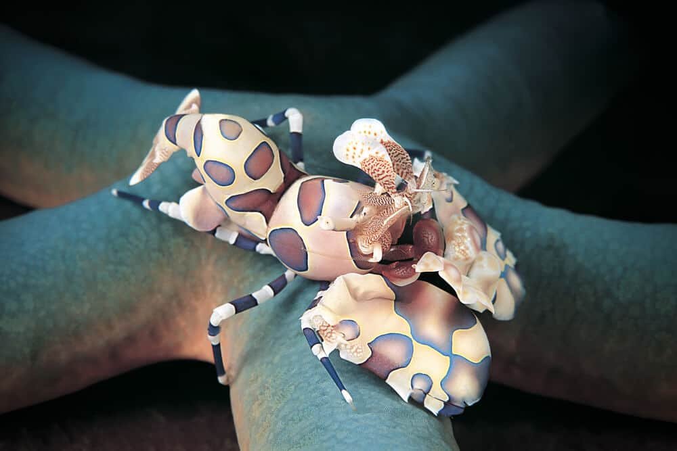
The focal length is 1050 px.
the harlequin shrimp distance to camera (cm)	10.4
